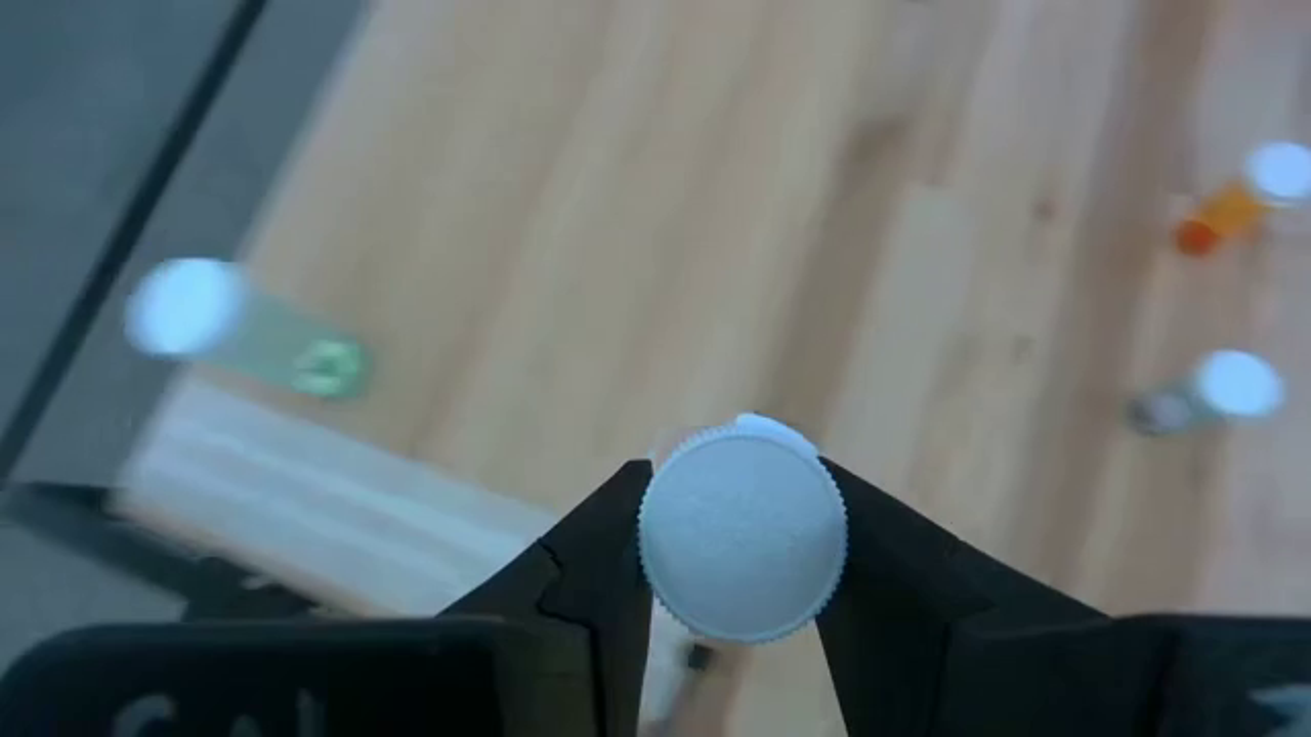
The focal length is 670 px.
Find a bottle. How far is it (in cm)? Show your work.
Pixel: (742, 535)
Opposite edges: (699, 434), (786, 635)
Span in pixels = √((786 − 699)² + (635 − 434)²) = 219 px
True span ≈ 2.6 cm
Depth = focal length × true span ÷ span in pixels = 670 × 2.6 ÷ 219 = 8.0 cm
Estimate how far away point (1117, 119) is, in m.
0.35
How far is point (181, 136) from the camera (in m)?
1.36
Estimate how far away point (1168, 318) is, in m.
0.32
